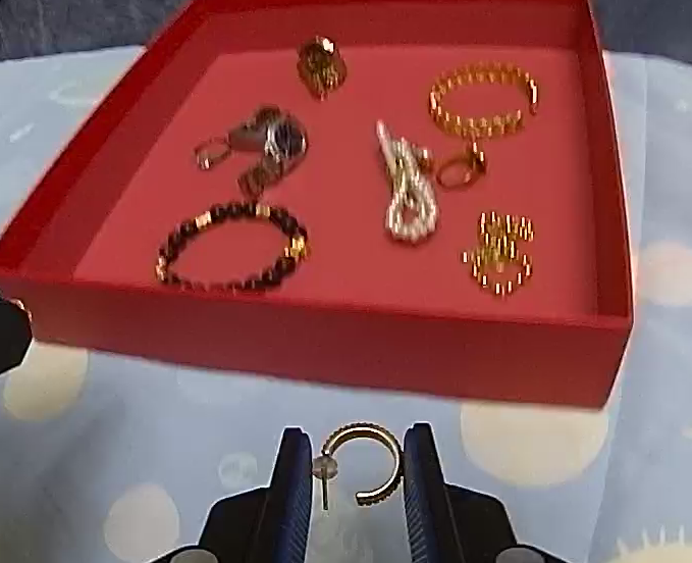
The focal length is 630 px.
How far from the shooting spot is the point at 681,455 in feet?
0.60

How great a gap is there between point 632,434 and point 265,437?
12.7 centimetres

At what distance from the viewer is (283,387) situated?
22.8cm

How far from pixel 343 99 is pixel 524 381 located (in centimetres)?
20.7

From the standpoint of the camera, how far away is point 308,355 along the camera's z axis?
0.21 meters

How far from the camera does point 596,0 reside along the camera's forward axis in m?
0.67

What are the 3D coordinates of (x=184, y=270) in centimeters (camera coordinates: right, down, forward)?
(-7.2, -0.5, 27.4)

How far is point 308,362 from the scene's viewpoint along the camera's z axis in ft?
0.71

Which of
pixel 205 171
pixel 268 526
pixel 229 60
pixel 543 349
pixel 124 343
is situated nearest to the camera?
pixel 268 526

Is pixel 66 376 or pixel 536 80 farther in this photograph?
pixel 536 80

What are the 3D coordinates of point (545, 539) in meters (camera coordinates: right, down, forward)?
(0.061, 0.079, 0.175)

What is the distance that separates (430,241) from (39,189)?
17.5 centimetres

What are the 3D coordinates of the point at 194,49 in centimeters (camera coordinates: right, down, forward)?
(-9.6, -14.6, 37.1)

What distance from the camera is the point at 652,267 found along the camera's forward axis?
0.760 ft

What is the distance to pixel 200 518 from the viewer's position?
0.652ft

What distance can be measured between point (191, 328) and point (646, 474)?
0.16m

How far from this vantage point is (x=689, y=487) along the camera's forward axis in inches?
6.86

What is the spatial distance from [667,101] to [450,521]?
286 millimetres

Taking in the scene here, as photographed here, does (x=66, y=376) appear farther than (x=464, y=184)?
No

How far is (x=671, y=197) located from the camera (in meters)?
0.25

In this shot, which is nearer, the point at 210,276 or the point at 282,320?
the point at 282,320

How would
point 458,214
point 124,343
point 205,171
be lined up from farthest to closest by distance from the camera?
point 205,171 → point 458,214 → point 124,343

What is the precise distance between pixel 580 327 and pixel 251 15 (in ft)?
0.99
